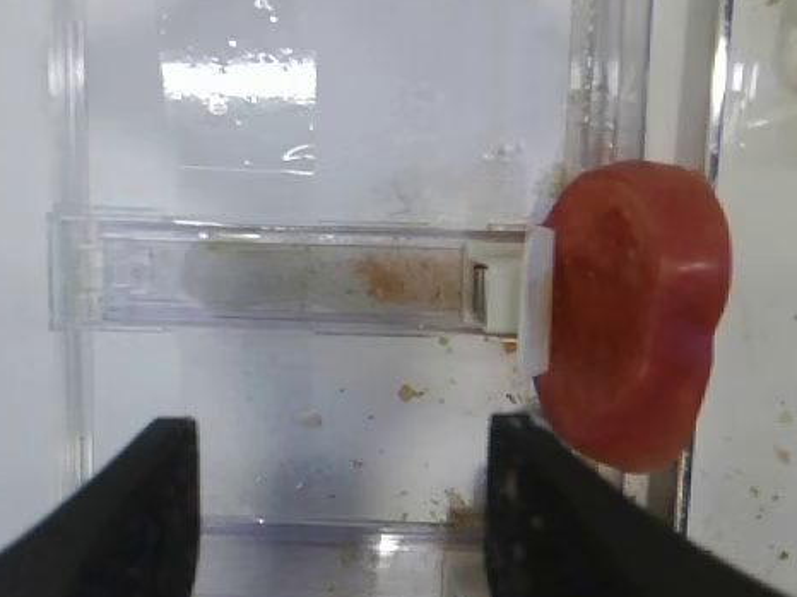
**Question:** Which way to the round red tomato slice seen at (640, 279) from the tool tip, left or right?
**Answer:** right

**Question:** how far do the fingers have to go forward to get to the round red tomato slice seen at (640, 279)
**Answer:** 89 mm

